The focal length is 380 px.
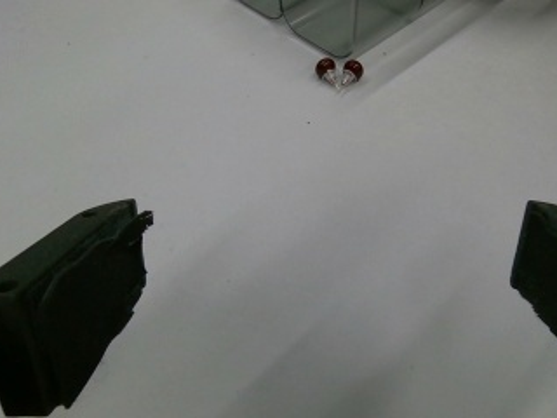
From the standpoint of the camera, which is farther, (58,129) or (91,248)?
(58,129)

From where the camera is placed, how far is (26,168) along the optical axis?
0.664 feet

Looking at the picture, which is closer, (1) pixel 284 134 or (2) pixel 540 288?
(2) pixel 540 288

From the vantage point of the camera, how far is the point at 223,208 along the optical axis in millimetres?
175

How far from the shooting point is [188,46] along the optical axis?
9.64 inches

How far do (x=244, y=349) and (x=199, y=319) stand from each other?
22 millimetres

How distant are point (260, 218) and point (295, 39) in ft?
0.430

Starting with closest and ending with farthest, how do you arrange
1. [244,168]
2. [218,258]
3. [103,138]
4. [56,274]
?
[56,274] < [218,258] < [244,168] < [103,138]

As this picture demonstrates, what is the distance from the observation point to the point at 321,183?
0.578 ft

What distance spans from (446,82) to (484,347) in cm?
14.0

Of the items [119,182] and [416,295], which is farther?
[119,182]

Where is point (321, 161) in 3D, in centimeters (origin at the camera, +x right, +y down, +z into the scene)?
(2.1, -2.3, 18.3)

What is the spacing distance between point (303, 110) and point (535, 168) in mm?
116

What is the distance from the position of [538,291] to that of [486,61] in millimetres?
176

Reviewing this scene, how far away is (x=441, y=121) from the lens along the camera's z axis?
188 mm

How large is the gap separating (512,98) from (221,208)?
6.33 inches

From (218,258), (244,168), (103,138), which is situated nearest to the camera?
(218,258)

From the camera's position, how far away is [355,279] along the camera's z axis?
150 mm

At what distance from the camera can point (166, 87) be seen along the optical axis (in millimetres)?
225

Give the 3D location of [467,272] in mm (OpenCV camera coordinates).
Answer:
(75, 25, 145)

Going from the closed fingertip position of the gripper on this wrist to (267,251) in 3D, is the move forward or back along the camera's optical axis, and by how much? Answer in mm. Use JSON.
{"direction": "forward", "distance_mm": 50}

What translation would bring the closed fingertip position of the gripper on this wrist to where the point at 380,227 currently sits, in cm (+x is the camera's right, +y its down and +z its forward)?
(2.7, 0.6, 5.0)

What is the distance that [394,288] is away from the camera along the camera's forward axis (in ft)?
0.478

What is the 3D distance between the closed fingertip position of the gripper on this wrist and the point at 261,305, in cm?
5.7

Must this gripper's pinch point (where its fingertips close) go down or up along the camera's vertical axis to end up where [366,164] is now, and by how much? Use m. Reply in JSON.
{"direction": "up", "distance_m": 0.023}

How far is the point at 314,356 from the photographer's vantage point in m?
0.136

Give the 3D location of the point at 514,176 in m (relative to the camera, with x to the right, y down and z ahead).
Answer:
(0.108, -0.015, 0.166)
